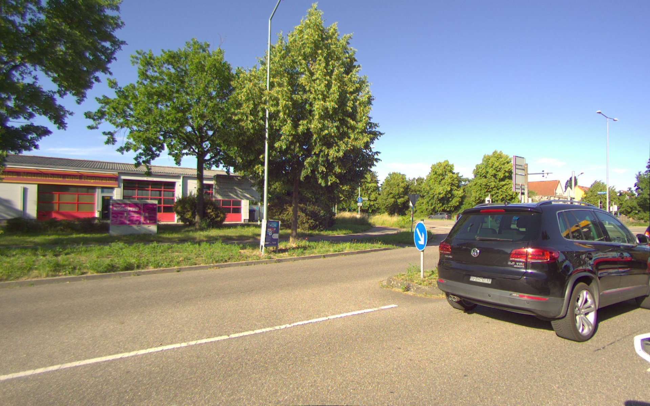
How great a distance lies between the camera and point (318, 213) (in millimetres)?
22428

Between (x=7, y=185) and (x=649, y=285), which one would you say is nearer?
(x=649, y=285)

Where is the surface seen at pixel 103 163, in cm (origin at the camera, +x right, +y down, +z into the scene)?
(-1844, -328, 2748)

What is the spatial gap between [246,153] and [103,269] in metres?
5.86

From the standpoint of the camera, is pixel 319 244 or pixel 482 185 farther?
pixel 482 185

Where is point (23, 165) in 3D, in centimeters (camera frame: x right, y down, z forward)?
(-2154, -271, 2366)

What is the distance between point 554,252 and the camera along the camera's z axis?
3.94 metres

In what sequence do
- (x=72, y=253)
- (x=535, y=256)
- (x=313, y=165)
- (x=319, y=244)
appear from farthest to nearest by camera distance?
(x=319, y=244) > (x=313, y=165) > (x=72, y=253) > (x=535, y=256)

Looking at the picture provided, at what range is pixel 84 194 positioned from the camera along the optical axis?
2588cm

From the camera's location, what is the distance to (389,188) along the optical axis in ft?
257

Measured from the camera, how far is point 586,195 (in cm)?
5882

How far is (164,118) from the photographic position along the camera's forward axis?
54.6 ft

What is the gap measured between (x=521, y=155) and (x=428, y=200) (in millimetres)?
36049

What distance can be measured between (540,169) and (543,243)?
123 feet

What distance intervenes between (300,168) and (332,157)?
1.71 m

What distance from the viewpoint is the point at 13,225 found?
15508 mm

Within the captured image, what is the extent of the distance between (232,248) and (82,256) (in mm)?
3984

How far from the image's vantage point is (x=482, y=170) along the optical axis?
61227mm

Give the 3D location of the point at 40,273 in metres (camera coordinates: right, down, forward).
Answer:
(-6.61, 1.51, 7.68)

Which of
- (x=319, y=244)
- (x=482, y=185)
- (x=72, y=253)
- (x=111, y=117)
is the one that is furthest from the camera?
(x=482, y=185)

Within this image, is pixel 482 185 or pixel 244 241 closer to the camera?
pixel 244 241

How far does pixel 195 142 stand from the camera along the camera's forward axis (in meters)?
18.9

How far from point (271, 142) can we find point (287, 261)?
14.5 feet
